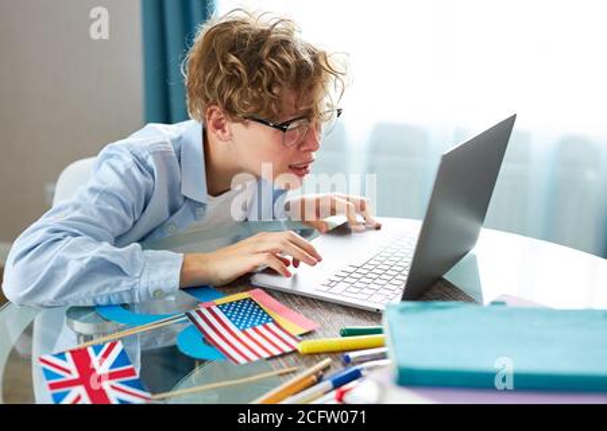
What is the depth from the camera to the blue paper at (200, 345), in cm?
96.6
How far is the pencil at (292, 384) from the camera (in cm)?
82.3
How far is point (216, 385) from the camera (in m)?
0.873
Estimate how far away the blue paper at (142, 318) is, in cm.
108.6
